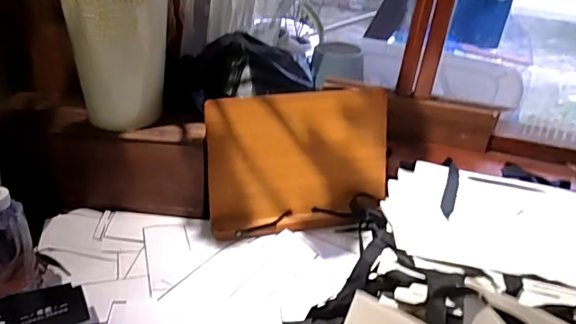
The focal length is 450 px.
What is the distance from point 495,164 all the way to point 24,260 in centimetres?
83.3

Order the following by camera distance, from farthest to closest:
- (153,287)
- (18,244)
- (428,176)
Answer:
(428,176) → (153,287) → (18,244)

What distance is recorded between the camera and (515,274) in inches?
22.67

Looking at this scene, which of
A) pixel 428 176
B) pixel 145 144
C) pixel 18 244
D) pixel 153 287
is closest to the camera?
pixel 18 244

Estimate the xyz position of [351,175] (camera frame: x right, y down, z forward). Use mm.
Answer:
(108, 23, 827)

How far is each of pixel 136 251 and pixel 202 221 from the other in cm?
13.1

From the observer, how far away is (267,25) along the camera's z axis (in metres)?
0.87

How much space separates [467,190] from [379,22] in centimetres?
86.0

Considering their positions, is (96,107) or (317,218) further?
(317,218)

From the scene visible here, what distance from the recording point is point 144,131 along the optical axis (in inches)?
28.70

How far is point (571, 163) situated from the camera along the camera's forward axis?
90.9 cm

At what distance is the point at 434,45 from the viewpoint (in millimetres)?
869

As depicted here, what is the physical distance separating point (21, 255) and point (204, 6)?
0.55 metres

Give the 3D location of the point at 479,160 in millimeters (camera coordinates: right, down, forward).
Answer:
(359, -6, 932)

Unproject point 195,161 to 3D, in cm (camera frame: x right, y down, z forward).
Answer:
(-15.5, -0.1, 73.4)

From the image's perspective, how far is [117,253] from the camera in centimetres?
69.4

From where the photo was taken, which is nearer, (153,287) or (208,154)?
(153,287)

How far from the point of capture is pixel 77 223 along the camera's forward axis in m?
0.72

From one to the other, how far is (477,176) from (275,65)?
1.303 feet

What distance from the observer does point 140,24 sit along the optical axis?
643mm

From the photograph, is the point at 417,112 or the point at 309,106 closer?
the point at 309,106

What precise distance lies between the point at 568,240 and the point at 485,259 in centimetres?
15.4

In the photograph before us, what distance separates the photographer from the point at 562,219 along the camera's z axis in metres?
0.73
